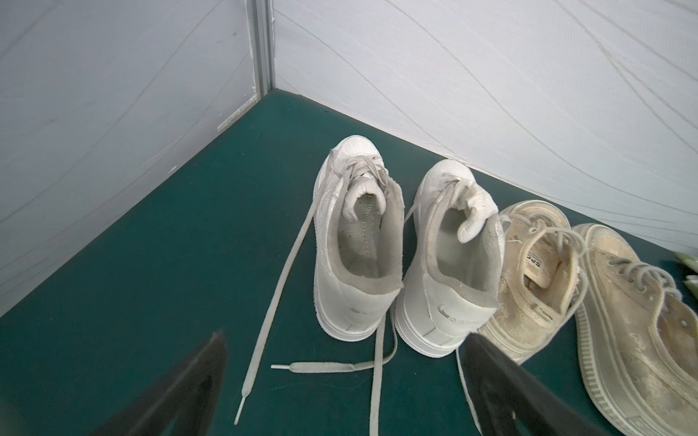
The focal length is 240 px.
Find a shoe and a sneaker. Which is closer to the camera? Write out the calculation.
Shoe: pixel (636, 323), depth ≈ 24.0 cm
Sneaker: pixel (447, 300), depth ≈ 19.2 cm
Comparison: 19.2 < 24.0
Closer: sneaker
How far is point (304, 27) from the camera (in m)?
0.416
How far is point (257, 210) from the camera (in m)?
0.333
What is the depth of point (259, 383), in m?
0.225
